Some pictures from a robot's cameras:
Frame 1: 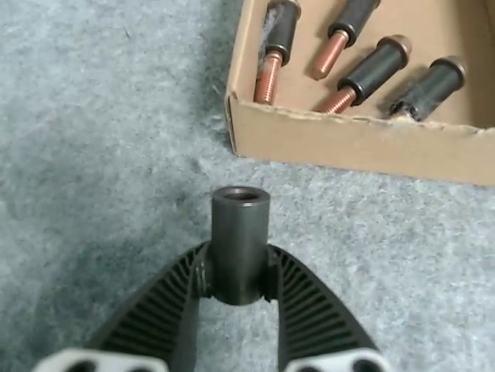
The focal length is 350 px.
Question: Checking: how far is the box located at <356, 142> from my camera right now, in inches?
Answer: 6.0 inches

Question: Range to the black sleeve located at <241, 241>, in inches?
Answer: 4.3 inches

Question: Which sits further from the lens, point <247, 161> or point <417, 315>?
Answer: point <247, 161>

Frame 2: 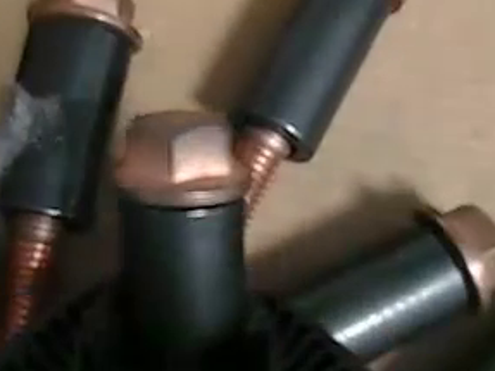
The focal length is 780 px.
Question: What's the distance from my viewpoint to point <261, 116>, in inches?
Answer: 5.4 inches

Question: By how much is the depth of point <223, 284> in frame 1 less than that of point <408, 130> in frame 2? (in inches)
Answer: 1.7 inches

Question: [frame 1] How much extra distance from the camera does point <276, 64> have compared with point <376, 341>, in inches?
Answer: 1.9 inches

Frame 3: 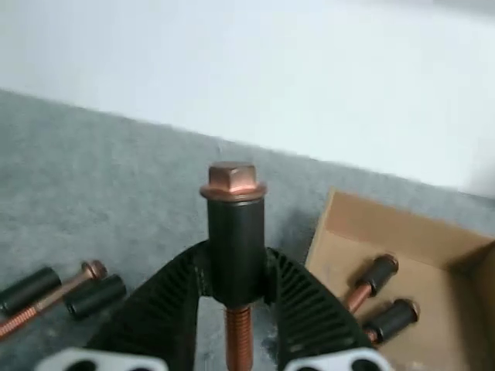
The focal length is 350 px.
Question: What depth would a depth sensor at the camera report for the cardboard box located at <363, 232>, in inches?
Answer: 12.8 inches

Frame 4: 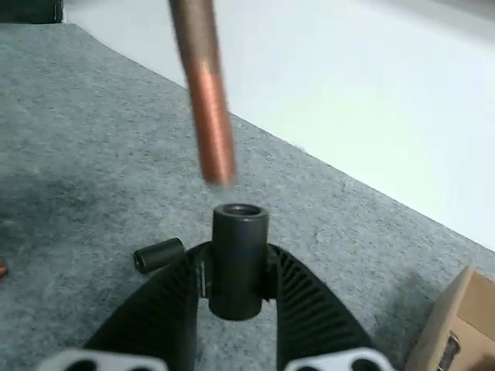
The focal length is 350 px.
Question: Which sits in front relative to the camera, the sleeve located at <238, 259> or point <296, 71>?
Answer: the sleeve located at <238, 259>

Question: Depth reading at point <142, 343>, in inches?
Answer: 3.1 inches

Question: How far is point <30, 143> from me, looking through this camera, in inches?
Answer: 13.3 inches

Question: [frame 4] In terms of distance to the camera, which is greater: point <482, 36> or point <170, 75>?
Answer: point <170, 75>

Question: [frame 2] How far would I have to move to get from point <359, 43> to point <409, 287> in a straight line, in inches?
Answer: 1.8 inches

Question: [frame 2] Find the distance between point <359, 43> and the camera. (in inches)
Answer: 5.8 inches

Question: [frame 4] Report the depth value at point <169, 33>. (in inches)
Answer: 21.4 inches

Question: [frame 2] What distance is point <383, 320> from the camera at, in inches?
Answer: 5.1 inches

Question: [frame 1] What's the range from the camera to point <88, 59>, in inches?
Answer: 8.2 inches

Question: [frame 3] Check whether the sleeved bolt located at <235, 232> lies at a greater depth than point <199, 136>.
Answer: nope

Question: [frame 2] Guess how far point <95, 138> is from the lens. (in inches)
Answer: 5.3 inches

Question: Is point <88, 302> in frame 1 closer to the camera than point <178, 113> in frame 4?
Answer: yep

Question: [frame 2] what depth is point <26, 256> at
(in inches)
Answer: 5.1 inches

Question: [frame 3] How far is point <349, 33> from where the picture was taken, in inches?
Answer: 15.2 inches

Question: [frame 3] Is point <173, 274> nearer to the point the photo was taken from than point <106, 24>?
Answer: yep

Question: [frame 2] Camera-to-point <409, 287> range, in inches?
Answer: 5.2 inches

